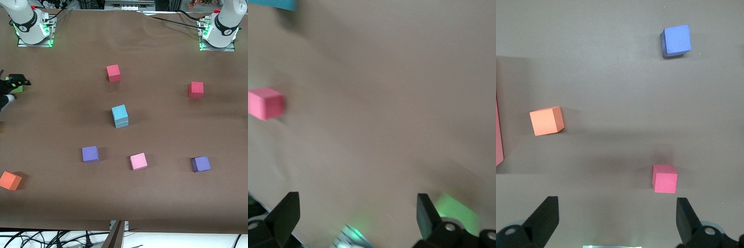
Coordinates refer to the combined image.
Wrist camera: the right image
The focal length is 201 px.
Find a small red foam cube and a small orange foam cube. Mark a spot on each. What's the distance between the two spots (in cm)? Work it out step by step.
Small red foam cube: pixel (664, 178), depth ≈ 54.5 cm
Small orange foam cube: pixel (546, 121), depth ≈ 50.7 cm
Offset in the image plane ≈ 34.3 cm
Depth offset = 54.5 - 50.7 = 3.8 cm
Distance = √(offset in the image plane² + depth offset²) = √(34.3² + 3.8²) = 34.5 cm
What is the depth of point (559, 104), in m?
0.56
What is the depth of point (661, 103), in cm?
56.5
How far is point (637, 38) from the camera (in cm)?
53.0
